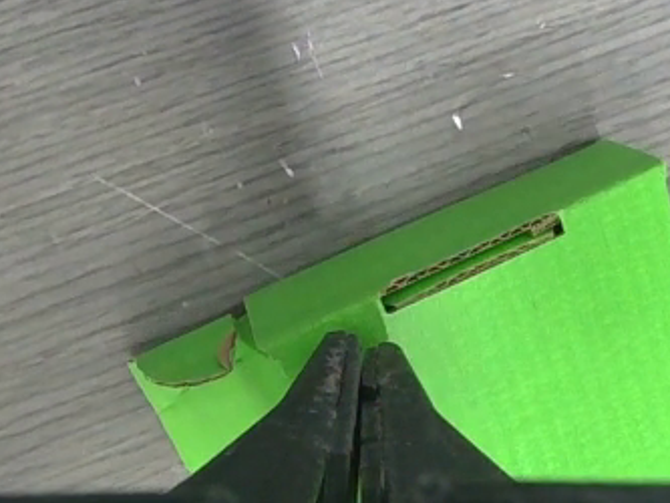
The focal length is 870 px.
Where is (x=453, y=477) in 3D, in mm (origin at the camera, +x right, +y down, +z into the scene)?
(12, 22, 84)

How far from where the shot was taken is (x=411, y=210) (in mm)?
174

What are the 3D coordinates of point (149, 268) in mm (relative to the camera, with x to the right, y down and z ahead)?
(-35, 3, 167)

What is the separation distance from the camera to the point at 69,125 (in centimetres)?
15.7

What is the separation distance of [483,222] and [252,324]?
0.154 feet

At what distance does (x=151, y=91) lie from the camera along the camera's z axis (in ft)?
0.518

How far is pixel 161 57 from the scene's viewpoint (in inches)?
6.16

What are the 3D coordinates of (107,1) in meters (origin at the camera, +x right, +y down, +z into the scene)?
(-0.039, -0.043, 0.152)

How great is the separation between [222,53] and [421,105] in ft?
0.129

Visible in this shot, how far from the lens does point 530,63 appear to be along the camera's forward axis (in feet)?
0.558

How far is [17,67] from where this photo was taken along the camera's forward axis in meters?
0.152

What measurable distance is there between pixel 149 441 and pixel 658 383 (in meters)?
0.101

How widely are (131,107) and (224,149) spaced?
0.018m

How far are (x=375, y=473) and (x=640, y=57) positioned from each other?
0.123 meters

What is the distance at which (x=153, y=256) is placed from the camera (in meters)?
0.167

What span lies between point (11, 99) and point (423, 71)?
0.246 feet

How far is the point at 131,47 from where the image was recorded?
0.508 feet

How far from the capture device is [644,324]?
160 millimetres
